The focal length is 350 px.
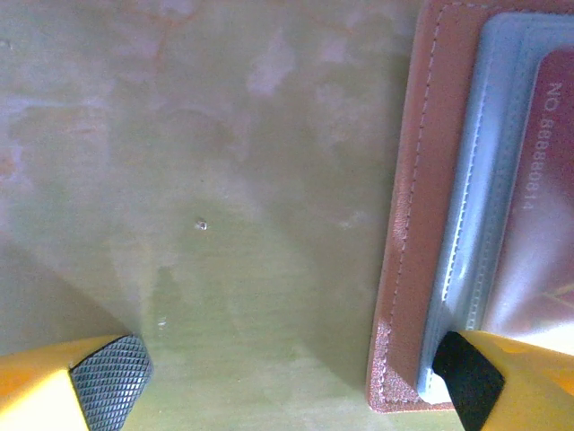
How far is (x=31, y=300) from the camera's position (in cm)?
8.4

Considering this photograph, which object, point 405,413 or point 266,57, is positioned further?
point 405,413

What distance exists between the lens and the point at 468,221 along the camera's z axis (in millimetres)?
82

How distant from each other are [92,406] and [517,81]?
0.121 meters

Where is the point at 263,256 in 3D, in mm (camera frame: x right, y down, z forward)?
(-6, 10, 87)

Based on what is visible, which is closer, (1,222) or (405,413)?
(1,222)

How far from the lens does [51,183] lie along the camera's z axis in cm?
7.9

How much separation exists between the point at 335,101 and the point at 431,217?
1.41 inches

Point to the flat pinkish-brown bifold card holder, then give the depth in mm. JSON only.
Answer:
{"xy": [403, 224], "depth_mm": 87}

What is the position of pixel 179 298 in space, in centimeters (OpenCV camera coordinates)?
(-2.7, 2.1, 8.7)

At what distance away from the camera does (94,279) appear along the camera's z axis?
85 mm

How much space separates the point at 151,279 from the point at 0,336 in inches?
1.56

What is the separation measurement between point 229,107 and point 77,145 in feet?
0.114

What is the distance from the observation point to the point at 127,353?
0.088m

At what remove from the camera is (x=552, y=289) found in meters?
0.083

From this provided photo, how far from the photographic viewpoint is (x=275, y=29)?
0.249 feet

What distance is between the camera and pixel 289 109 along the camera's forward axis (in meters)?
0.080

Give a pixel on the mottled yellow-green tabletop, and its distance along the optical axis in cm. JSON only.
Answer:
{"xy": [224, 180], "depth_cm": 8.2}
